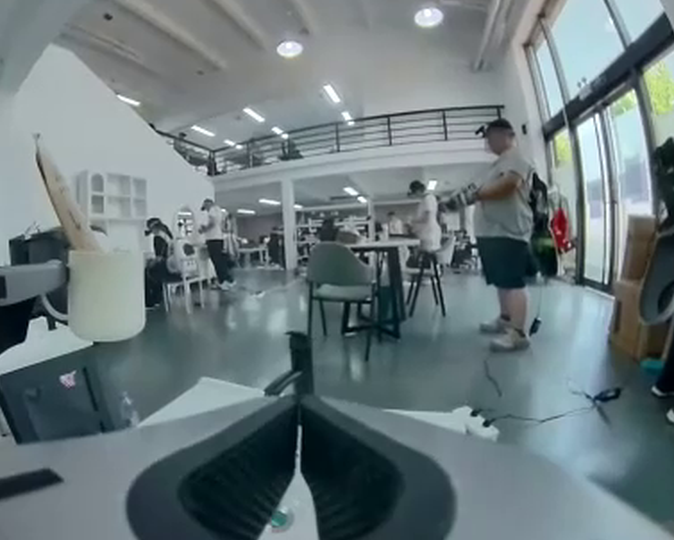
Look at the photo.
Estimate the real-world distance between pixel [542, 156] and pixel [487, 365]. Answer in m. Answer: Approximately 4.65 metres.
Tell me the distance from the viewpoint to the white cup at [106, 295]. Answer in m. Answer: It's roughly 0.22 metres from the lens.
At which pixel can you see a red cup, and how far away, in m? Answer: This photo doesn't show any red cup.
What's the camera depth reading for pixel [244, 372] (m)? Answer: Somewhere near 1.64 metres.
